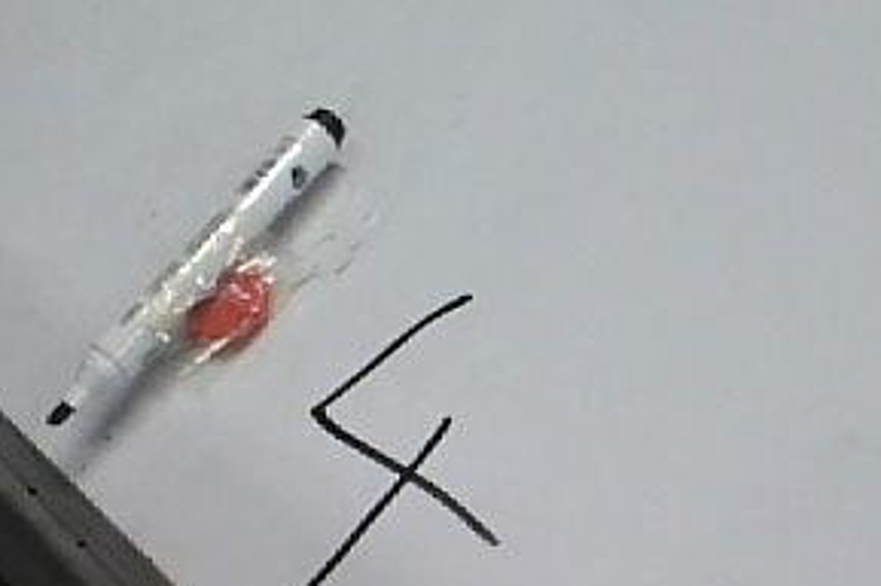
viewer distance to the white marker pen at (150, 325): 44.5 cm
